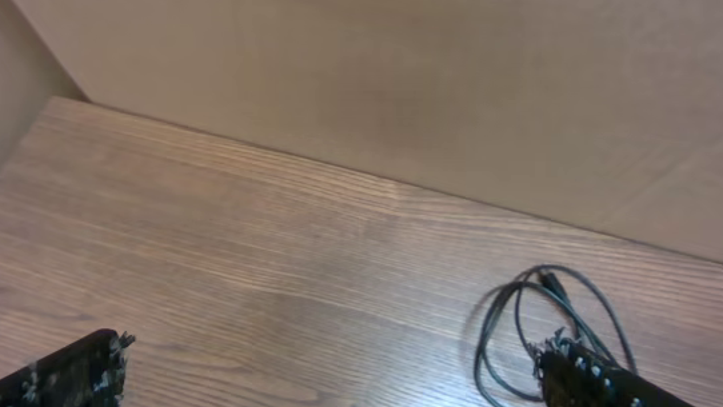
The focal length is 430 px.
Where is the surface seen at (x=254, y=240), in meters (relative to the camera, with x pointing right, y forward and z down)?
(-0.126, 0.501, 0.044)

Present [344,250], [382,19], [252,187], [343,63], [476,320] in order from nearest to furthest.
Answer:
[382,19] → [343,63] → [476,320] → [344,250] → [252,187]

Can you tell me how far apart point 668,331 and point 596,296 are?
0.250ft

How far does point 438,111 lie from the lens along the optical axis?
411 millimetres

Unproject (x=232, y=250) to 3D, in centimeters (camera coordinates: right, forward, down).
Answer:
(-15.0, 49.6, 5.4)

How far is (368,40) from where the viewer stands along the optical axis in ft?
1.18

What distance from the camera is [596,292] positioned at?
0.48 meters

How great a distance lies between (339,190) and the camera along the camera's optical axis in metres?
0.53

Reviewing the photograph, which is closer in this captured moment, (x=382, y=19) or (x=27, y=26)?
(x=382, y=19)

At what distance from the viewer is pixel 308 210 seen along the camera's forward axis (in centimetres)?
52.0

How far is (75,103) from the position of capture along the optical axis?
22.85 inches

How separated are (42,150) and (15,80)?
92 millimetres

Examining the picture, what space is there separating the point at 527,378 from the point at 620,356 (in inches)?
3.98

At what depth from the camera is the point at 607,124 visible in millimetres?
369

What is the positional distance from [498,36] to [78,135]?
0.54 m

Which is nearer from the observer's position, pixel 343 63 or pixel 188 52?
pixel 343 63

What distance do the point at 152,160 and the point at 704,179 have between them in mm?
592

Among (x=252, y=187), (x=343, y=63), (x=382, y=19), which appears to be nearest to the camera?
(x=382, y=19)

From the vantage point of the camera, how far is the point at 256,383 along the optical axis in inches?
17.18

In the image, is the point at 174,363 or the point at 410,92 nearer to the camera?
the point at 410,92

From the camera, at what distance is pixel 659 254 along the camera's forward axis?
1.656ft

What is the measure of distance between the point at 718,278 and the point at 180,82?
639mm

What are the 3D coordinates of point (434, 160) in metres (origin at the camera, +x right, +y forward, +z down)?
(0.079, 0.482, -0.047)
